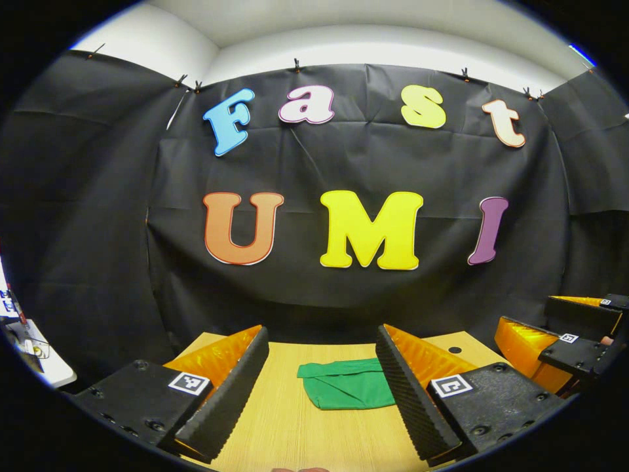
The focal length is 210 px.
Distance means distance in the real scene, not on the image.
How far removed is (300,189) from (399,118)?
0.48 metres

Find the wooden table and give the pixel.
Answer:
(296, 425)

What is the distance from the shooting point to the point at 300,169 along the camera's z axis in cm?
70.1

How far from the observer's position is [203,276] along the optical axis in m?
0.70

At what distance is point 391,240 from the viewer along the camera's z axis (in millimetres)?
659

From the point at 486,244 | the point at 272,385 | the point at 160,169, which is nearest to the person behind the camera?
the point at 272,385

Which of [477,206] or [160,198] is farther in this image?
[160,198]

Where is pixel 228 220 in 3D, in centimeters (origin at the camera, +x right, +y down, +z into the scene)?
(-30.9, -6.3, 70.6)

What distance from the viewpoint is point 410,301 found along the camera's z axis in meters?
0.68

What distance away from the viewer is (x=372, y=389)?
0.40m

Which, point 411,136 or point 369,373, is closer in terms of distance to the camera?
point 369,373

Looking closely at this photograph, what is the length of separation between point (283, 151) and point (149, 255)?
736 millimetres

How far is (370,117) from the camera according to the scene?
2.094ft

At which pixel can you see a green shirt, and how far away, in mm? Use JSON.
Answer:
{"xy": [346, 385], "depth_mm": 427}

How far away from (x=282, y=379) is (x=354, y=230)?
57.7cm

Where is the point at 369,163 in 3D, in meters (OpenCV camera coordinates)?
(0.181, -0.278, 0.651)

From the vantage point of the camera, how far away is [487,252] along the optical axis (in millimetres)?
583

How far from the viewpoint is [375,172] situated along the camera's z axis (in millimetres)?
648

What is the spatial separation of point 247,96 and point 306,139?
40.3cm
